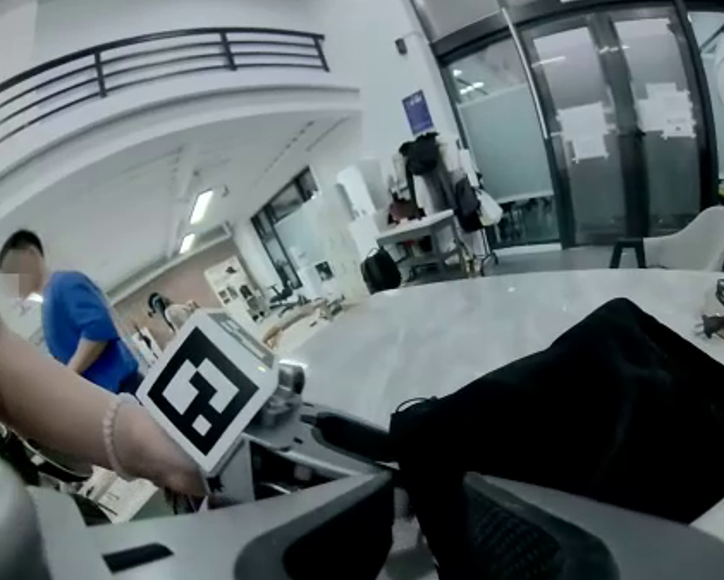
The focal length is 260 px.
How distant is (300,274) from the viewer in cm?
545.6

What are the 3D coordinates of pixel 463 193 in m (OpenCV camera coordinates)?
(0.953, -0.991, 2.450)

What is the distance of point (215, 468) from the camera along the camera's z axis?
0.118 metres

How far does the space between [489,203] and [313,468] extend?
272.1 centimetres

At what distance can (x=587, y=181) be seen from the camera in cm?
204.3

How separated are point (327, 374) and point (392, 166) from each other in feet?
10.358

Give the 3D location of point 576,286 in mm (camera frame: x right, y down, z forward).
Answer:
(382, -25, 374)

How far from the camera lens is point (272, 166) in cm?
467.6

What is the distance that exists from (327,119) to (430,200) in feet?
6.468

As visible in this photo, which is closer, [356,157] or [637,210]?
[637,210]

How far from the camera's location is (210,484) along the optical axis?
119 mm

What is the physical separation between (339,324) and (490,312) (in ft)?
1.339

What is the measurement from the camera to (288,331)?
1.282 meters

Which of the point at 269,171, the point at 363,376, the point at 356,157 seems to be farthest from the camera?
the point at 269,171

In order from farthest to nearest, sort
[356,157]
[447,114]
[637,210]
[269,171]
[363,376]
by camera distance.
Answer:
1. [269,171]
2. [356,157]
3. [447,114]
4. [637,210]
5. [363,376]

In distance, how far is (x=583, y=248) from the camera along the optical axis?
227.4cm

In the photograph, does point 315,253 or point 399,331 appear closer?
point 399,331

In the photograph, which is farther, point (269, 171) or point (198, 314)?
point (269, 171)

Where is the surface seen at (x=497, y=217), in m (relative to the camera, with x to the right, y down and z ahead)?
(1.274, -0.758, 2.329)

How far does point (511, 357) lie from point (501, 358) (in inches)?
0.56

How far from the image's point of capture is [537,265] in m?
2.336

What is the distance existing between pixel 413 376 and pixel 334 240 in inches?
150.40

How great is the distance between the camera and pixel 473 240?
276.5 cm
